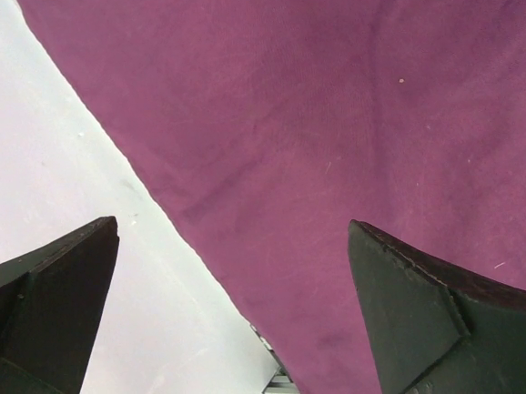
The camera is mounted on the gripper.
Prompt: how far left or right do the fingers have to go to be in line with the purple cloth near (317,91)
(in m)
Response: right: 0.056

Prompt: What is the remaining forward travel for the fingers to reach the purple cloth near (317,91)? (in m) Leave out the unit.
Response: 0.132

